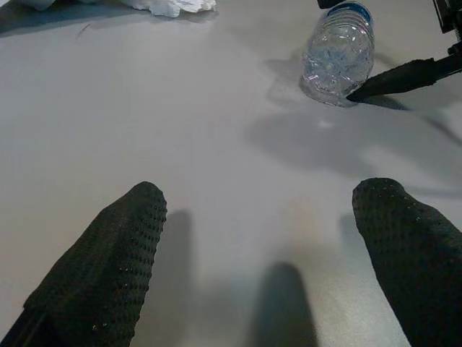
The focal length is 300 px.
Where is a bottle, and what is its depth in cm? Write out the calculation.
Pixel: (339, 53)
Edge pixels: (311, 38), (371, 68)
Span in the image = √((371 - 311)² + (68 - 38)²) = 67 px
Actual span ≈ 4.9 cm
Distance from the camera = focal length · actual span / span in the image = 300 · 4.9 / 67 = 21.9 cm
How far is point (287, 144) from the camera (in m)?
0.17
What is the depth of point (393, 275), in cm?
7.7
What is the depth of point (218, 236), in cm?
12.3
